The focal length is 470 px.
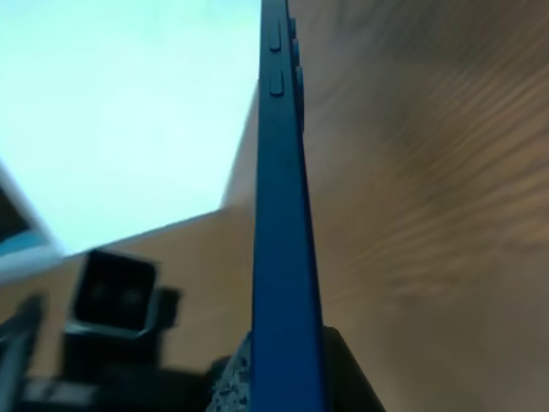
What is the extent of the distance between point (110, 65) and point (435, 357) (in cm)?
44.6

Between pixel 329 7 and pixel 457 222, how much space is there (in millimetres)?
230

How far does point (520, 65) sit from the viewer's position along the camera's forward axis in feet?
0.887

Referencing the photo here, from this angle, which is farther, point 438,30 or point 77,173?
point 77,173

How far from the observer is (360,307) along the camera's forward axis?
1.798ft

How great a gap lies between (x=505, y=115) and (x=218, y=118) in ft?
1.546

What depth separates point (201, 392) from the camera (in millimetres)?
227

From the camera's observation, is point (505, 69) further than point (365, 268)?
No

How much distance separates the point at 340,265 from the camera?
1.858 feet

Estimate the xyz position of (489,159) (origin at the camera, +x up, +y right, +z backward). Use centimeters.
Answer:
(3.1, 14.4, -31.1)

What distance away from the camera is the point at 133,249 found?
102.6cm

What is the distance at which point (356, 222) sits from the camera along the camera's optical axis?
502mm

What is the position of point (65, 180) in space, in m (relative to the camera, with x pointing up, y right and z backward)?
(0.038, -0.311, -0.695)

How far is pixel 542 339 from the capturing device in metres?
0.312

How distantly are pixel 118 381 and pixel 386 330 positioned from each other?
1.162 ft

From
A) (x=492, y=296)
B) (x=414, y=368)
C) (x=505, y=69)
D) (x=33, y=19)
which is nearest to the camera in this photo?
(x=505, y=69)

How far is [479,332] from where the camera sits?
37.0cm

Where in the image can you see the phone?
(281, 187)
